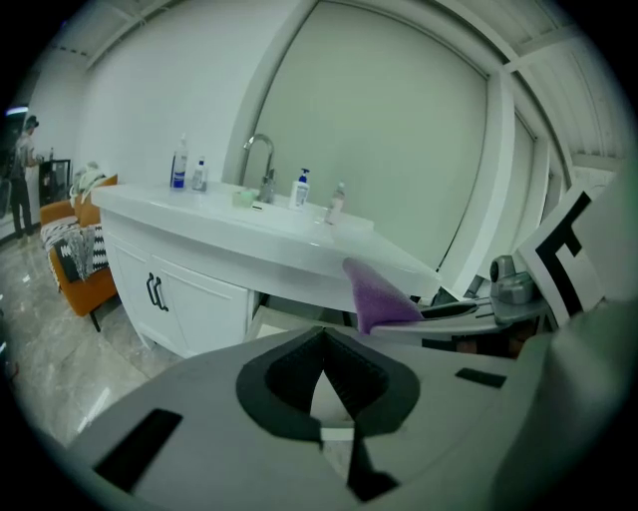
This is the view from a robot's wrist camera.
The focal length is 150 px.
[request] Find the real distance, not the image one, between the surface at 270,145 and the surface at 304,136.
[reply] Just about 0.323 metres.
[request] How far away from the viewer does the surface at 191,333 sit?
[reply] The surface at 191,333 sits about 0.349 metres away.
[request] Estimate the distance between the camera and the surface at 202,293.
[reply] It's 0.292 metres away.
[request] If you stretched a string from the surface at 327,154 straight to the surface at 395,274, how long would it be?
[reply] I get 0.762 metres.
